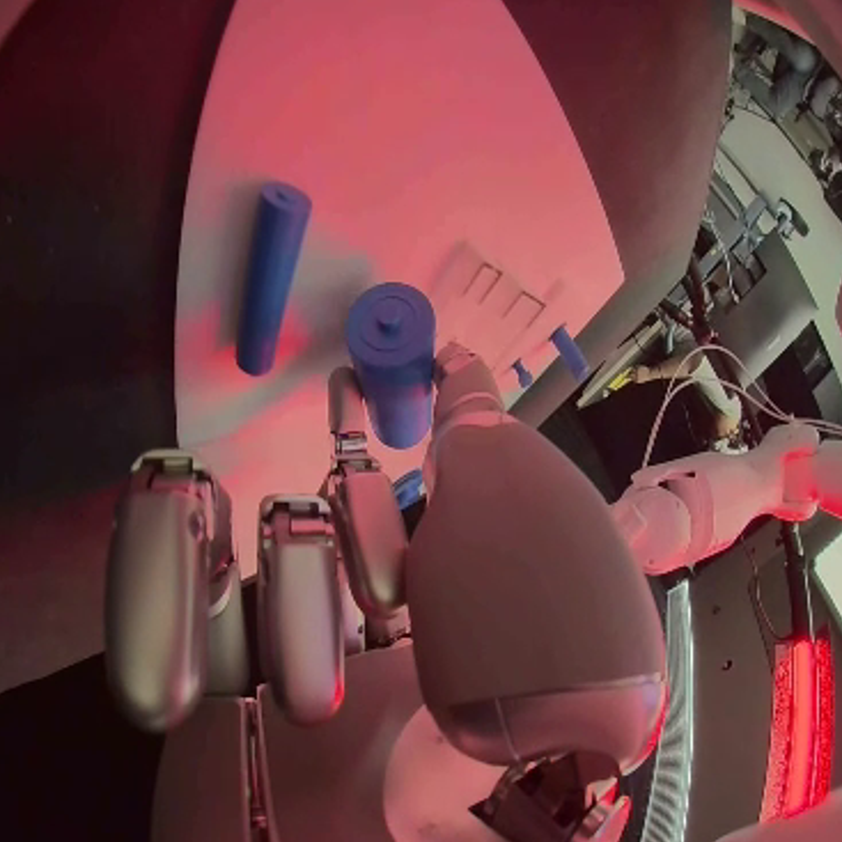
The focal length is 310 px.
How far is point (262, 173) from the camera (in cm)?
6.1
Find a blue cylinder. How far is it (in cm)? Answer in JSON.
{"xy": [283, 212], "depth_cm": 6.0}
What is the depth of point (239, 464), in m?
0.148
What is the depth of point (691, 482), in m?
0.287
